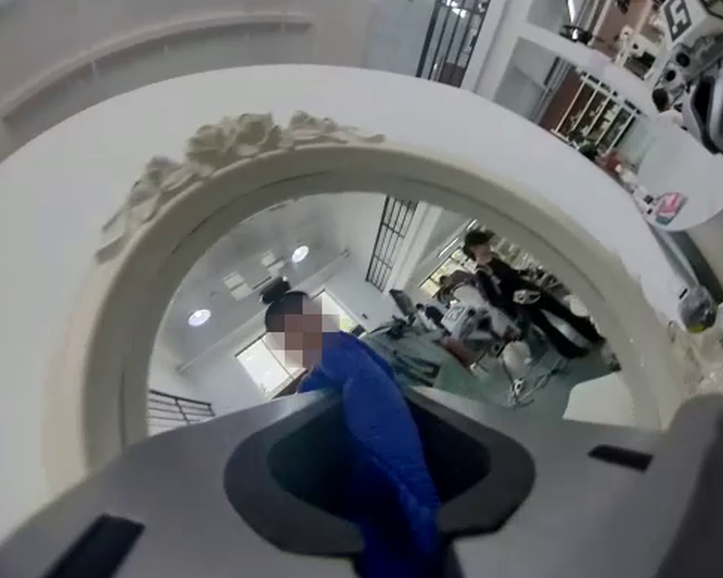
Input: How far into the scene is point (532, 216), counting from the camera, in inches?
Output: Depth: 9 in.
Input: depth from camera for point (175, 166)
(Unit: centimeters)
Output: I'd say 15 cm.
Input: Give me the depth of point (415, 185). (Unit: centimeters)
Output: Its depth is about 26 cm.
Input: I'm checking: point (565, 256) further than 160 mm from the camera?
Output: yes
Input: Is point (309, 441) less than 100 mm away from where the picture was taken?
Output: yes
